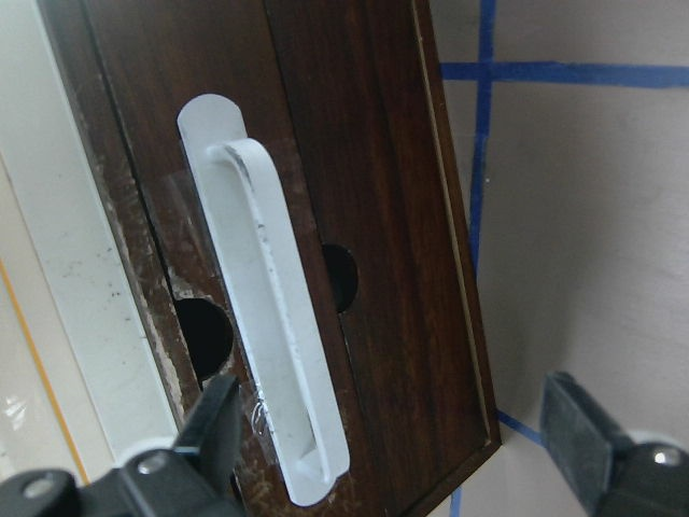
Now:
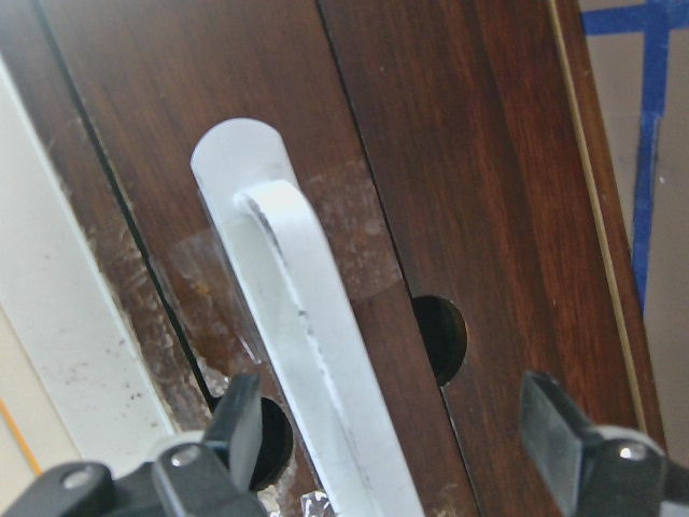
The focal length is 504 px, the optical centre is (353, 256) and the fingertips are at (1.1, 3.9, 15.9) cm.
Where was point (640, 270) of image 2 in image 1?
[474, 246]
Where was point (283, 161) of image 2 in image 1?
[242, 128]
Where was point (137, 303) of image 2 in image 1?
[129, 217]
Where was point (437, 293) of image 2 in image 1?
[340, 243]
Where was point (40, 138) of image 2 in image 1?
[70, 84]
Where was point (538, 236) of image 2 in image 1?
[408, 212]
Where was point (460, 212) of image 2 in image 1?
[357, 187]
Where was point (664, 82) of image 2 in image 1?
[489, 114]
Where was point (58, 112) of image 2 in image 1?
[86, 68]
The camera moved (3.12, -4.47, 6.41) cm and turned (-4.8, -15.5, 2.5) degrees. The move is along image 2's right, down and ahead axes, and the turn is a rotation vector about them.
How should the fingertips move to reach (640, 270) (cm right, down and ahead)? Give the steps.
Same point in image 1: (474, 246)
Lens distortion: small
With the camera's turn undone = (474, 246) rotated by (4.8, 15.5, -2.5) degrees = (632, 191)
Shift in y = 191 - 270 = -79 px
Pixels from centre = 191 - 256 = -65 px
Depth = (focal length * move down - pixels from centre * move ahead) / shift = (504 * (-4.47) - (-65) * 6.41) / (-79) = (-2252.88 - (-416.65)) / (-79) = -1836.23 / (-79) = 23.2 cm
Right of the camera = (x - centre x) * depth / focal length = (640 - 353) * 23.2 / 504 = 13.2 cm
Down from the camera = (y - centre y) * depth / focal length = (270 - 256) * 23.2 / 504 = 0.6 cm
From the fingertips = (right, down, depth) - fingertips = (13.2, 0.6, 23.2) - (1.1, 3.9, 15.9) = (12.1, -3.3, 7.3) cm
Between the fingers? no
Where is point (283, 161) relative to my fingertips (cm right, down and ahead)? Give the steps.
Same point in image 1: (242, 128)
Lens distortion: small
With the camera's turn undone = (242, 128) rotated by (4.8, 15.5, -2.5) degrees = (373, 87)
Shift in x = 373 - 283 = 90 px
Pixels from centre = 373 - 353 = 20 px
Depth = (focal length * move right - pixels from centre * move ahead) / shift = (504 * 3.12 - 20 * 6.41) / 90 = (1572.48 - 128.2) / 90 = 1444.28 / 90 = 16.0 cm
Right of the camera = (x - centre x) * depth / focal length = (283 - 353) * 16.0 / 504 = -2.2 cm
Down from the camera = (y - centre y) * depth / focal length = (161 - 256) * 16.0 / 504 = -3.0 cm
From the fingertips = (right, down, depth) - fingertips = (-2.2, -3.0, 16.0) - (1.1, 3.9, 15.9) = (-3.3, -6.9, 0.1) cm
Between the fingers? no
